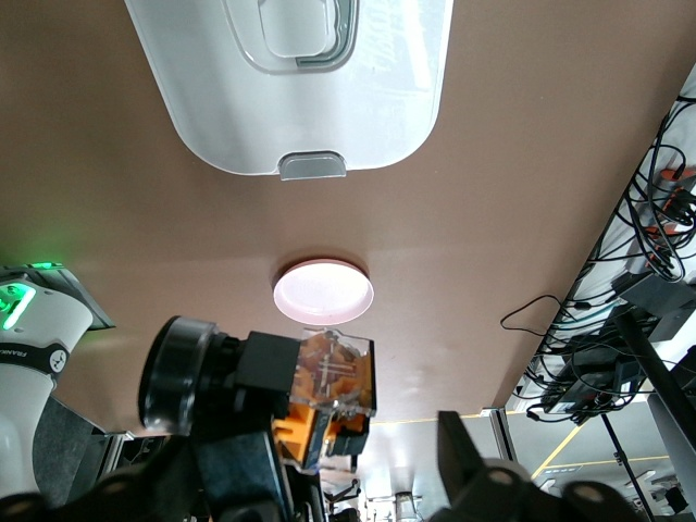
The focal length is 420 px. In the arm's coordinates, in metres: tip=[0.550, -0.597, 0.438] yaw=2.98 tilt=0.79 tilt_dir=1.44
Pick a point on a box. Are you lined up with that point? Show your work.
Box: pixel (289, 82)
Going straight down, the gripper lands at: (325, 415)
Error right in the image ≈ -0.026 m
Error up in the image ≈ 0.000 m
Image right, in the arm's axes = (cos(yaw), sin(yaw)) = (cos(2.98), sin(2.98)) = (-0.987, 0.161)
Image up, in the arm's axes = (-sin(yaw), cos(yaw)) = (-0.161, -0.987)
Move = error right * image right + error up * image up = -0.026 * (-0.987, 0.161) + 0.000 * (-0.161, -0.987) = (0.026, -0.004) m
Target = tip + move = (0.550, -0.597) + (0.026, -0.004) = (0.576, -0.601) m
Length of the move = sqrt(0.026^2 + (-0.004)^2) = 0.026 m
Lined up (within 0.02 m)? 0.026 >= 0.02, so no
